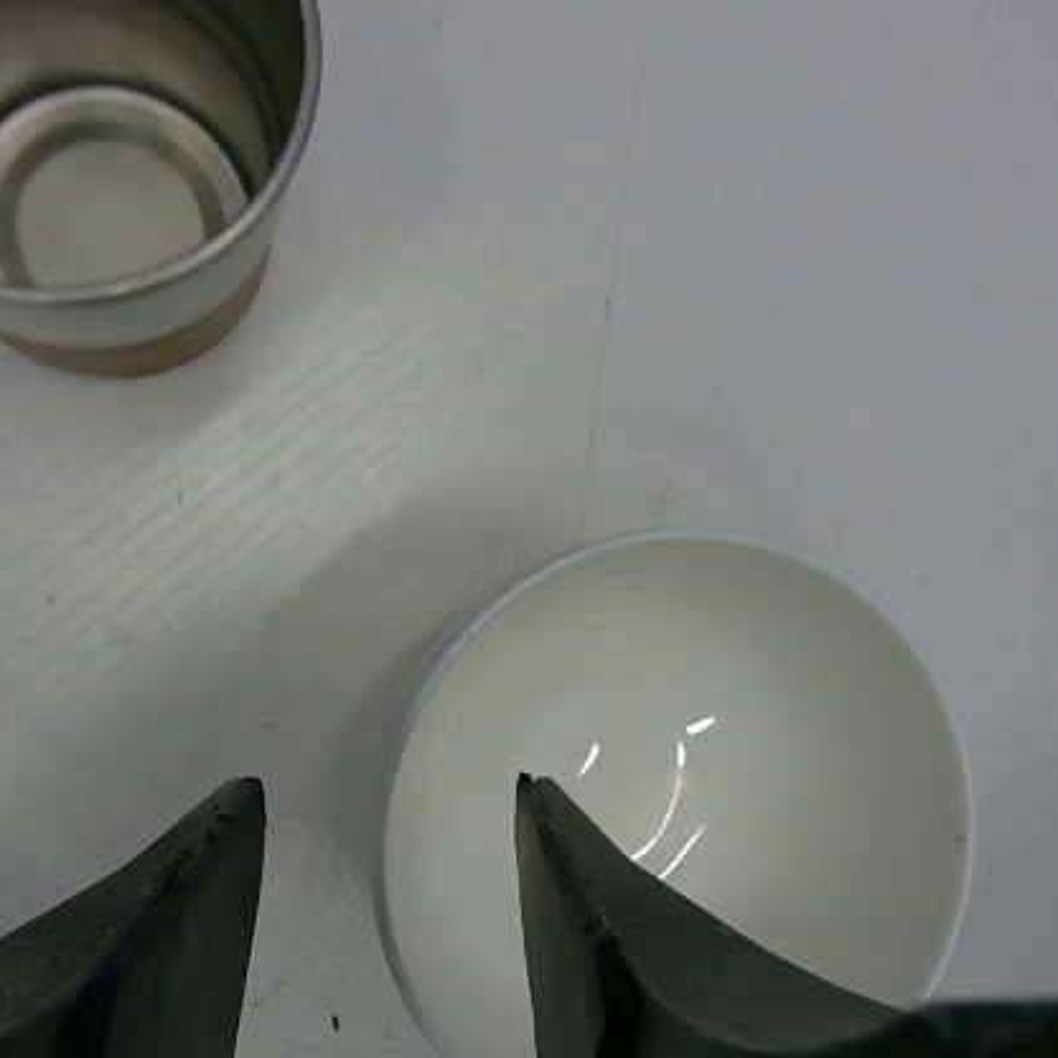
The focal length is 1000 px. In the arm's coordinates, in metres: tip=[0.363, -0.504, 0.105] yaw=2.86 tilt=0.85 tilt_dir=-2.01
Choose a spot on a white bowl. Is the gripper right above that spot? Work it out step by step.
White bowl: pixel (743, 723)
Spot straight below the gripper: (353, 722)
Error right in the image ≈ 0.097 m
Error up in the image ≈ -0.002 m
Image right, in the arm's axes = (cos(yaw), sin(yaw)) = (cos(2.86), sin(2.86)) = (-0.961, 0.278)
Image up, in the arm's axes = (-sin(yaw), cos(yaw)) = (-0.278, -0.961)
Move = error right * image right + error up * image up = 0.097 * (-0.961, 0.278) + (-0.002) * (-0.278, -0.961) = (-0.093, 0.029) m
Goal = tip + move = (0.363, -0.504) + (-0.093, 0.029) = (0.270, -0.475) m
Distance to move = sqrt((-0.093)^2 + 0.029^2) = 0.097 m
Lined up (within 0.02 m)? 0.097 >= 0.02, so no
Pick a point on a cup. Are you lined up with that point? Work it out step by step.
Cup: pixel (72, 164)
Spot straight below the gripper: (353, 722)
Error right in the image ≈ -0.063 m
Error up in the image ≈ 0.122 m
Image right, in the arm's axes = (cos(yaw), sin(yaw)) = (cos(2.86), sin(2.86)) = (-0.961, 0.278)
Image up, in the arm's axes = (-sin(yaw), cos(yaw)) = (-0.278, -0.961)
Move = error right * image right + error up * image up = -0.063 * (-0.961, 0.278) + 0.122 * (-0.278, -0.961) = (0.027, -0.135) m
Goal = tip + move = (0.363, -0.504) + (0.027, -0.135) = (0.390, -0.639) m
Distance to move = sqrt(0.027^2 + (-0.135)^2) = 0.138 m
Lined up (within 0.02 m)? 0.138 >= 0.02, so no
